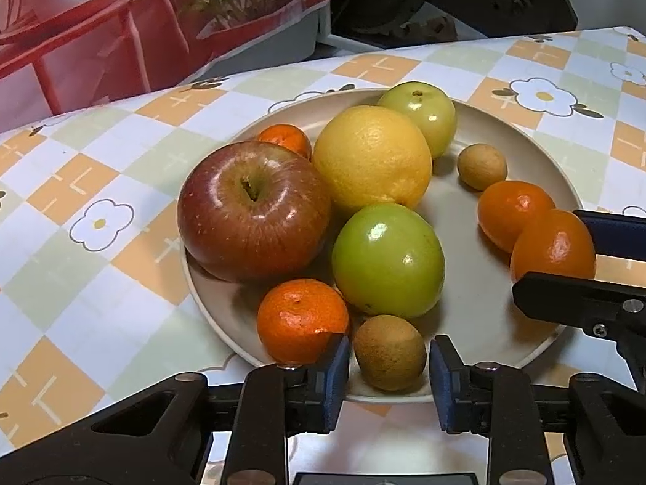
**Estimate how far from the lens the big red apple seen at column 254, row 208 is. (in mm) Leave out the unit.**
174

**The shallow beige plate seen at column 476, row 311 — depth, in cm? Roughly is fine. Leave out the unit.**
21

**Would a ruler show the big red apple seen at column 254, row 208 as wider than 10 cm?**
no

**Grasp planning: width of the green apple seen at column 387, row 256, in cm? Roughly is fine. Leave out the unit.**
5

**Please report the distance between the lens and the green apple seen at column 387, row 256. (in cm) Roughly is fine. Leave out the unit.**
17

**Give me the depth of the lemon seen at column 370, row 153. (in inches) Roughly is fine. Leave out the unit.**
8

